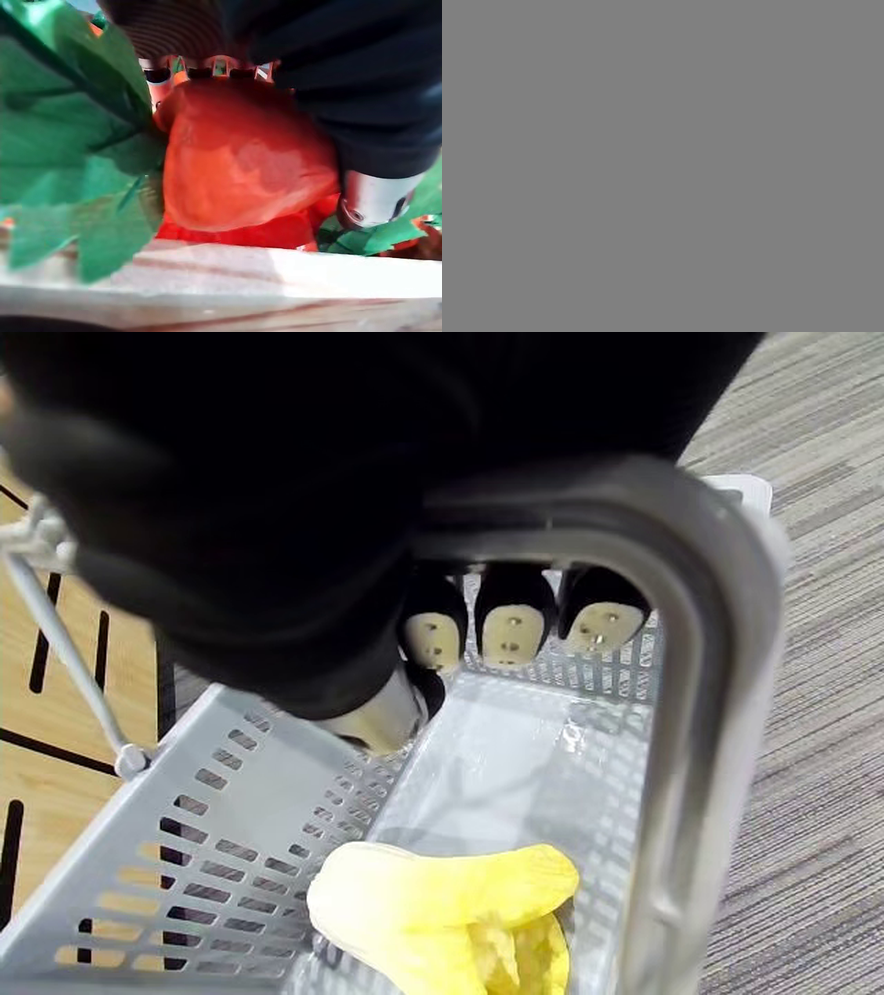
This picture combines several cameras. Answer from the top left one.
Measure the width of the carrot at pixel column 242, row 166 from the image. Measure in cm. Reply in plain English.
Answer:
To grasp the carrot at pixel column 242, row 166, the gripper must open about 6.1 centimeters.
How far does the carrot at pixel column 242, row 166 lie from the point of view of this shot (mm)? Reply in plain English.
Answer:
From where the picture was taken, the carrot at pixel column 242, row 166 is about 76 millimeters away.
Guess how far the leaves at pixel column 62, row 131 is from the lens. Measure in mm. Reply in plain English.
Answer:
The z-distance from the camera to the leaves at pixel column 62, row 131 is 49 millimeters.
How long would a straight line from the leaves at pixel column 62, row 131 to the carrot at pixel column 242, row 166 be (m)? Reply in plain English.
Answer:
Straight-line distance, the leaves at pixel column 62, row 131 to the carrot at pixel column 242, row 166: 0.052 meters.
